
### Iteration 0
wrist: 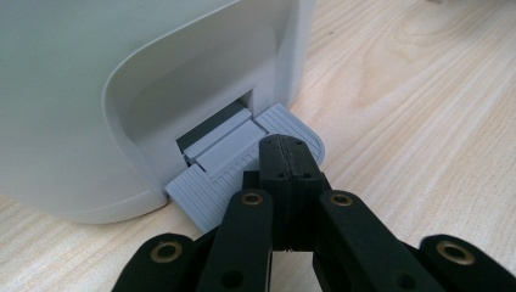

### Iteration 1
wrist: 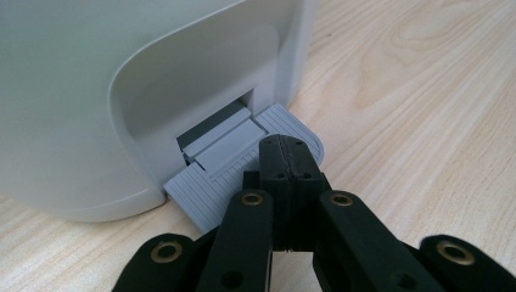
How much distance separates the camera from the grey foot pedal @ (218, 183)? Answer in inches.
4.3

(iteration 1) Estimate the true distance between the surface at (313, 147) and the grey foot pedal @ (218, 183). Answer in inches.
1.7

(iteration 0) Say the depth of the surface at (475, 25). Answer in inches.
7.9

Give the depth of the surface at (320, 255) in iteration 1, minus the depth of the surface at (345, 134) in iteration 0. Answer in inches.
-2.7

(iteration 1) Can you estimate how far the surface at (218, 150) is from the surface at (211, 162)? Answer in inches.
0.3

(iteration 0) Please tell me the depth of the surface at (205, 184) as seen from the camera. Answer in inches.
4.3

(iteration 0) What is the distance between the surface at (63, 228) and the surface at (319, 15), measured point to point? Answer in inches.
8.7

